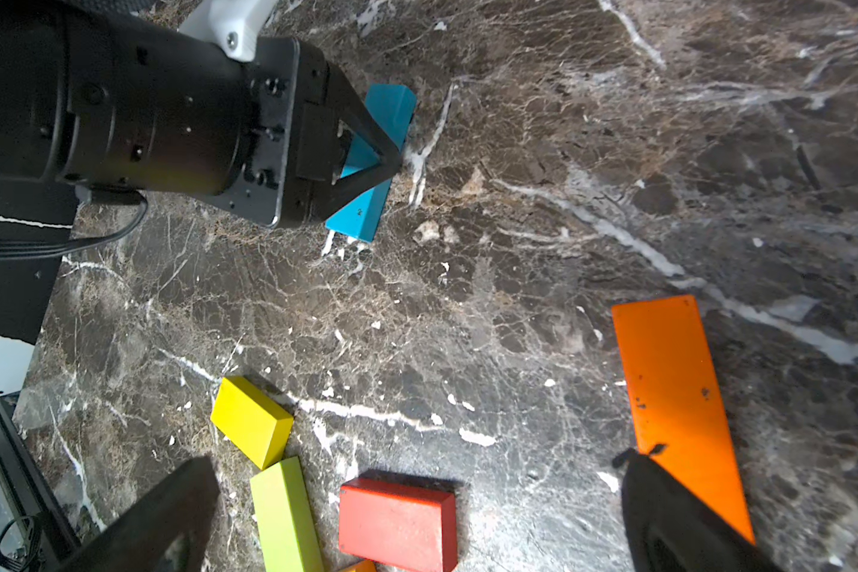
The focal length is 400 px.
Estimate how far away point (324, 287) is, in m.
0.264
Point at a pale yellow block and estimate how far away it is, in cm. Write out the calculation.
Position in the image: (250, 418)
Endpoints: (232, 441), (271, 399)
Size in pixels = √((271 − 232)² + (441 − 399)²) = 57 px
True size ≈ 3.7 cm
Depth = focal length × true size / size in pixels = 400 × 3.7 / 57 = 26.0 cm
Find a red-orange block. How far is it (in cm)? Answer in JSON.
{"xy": [399, 520], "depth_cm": 19.3}
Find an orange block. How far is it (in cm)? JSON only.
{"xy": [674, 391], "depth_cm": 14.7}
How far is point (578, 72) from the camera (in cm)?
20.1
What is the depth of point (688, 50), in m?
0.177
